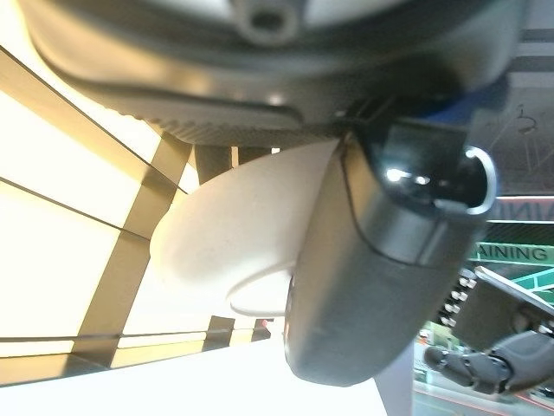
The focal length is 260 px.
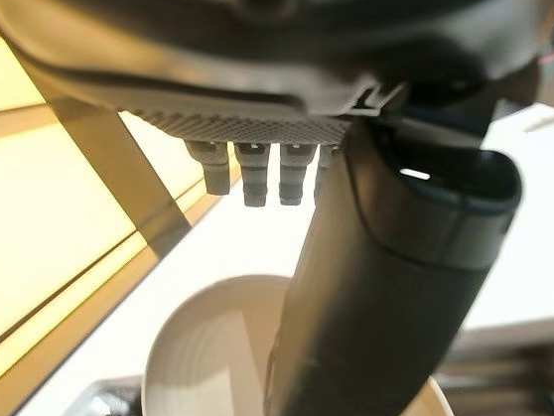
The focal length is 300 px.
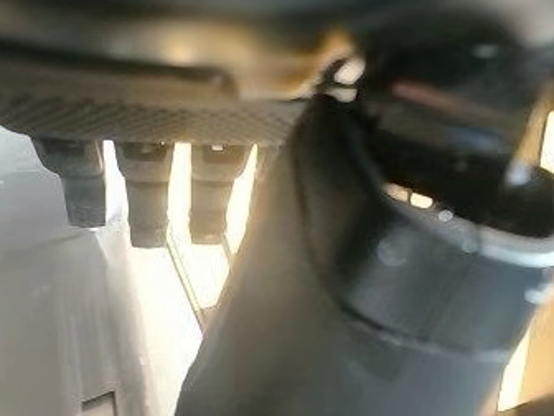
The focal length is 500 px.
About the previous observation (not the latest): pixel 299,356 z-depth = 7.3 cm
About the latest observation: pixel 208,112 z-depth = 6.8 cm
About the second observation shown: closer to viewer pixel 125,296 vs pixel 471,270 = pixel 471,270
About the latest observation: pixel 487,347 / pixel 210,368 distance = 3.4 cm
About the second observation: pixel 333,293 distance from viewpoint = 6.3 cm
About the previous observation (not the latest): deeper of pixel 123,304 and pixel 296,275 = pixel 123,304
